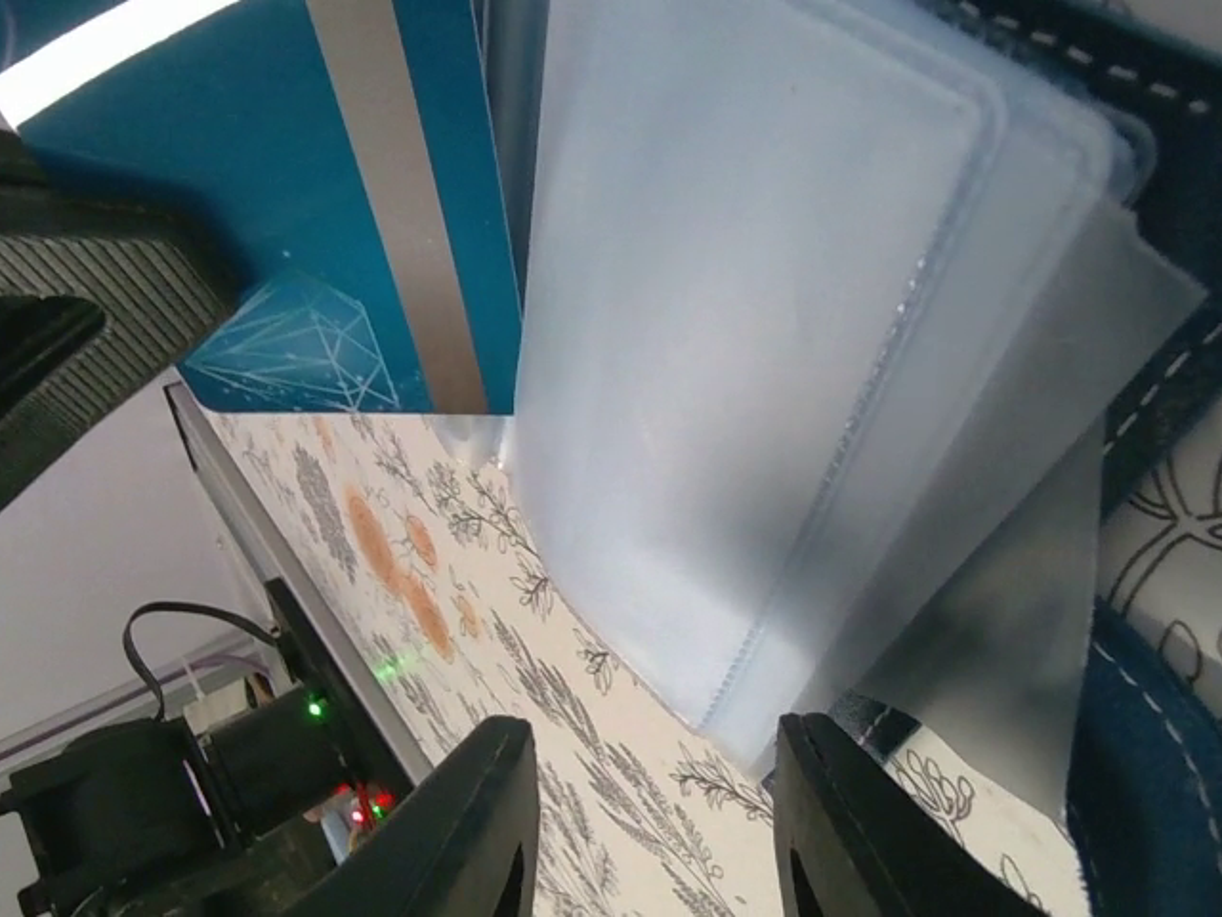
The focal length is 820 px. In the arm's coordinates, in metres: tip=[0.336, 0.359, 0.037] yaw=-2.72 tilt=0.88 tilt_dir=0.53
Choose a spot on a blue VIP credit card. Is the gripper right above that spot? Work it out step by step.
Blue VIP credit card: at (285, 115)
Where the gripper would land: (756, 697)
Gap right in the picture ≈ -0.052 m
Gap up in the picture ≈ 0.067 m
Picture right, in the arm's axes = (cos(yaw), sin(yaw)) = (cos(-2.72), sin(-2.72)) = (-0.912, -0.409)
Picture up, in the arm's axes = (-sin(yaw), cos(yaw)) = (0.409, -0.912)
Move = gap right × picture right + gap up × picture up = -0.052 × (-0.912, -0.409) + 0.067 × (0.409, -0.912) = (0.075, -0.040) m
Goal = tip + move = (0.336, 0.359) + (0.075, -0.040) = (0.411, 0.319) m
Length of the move = √(0.075² + (-0.040)²) = 0.085 m
Lined up (within 0.02 m)? 0.085 ≥ 0.02, so no
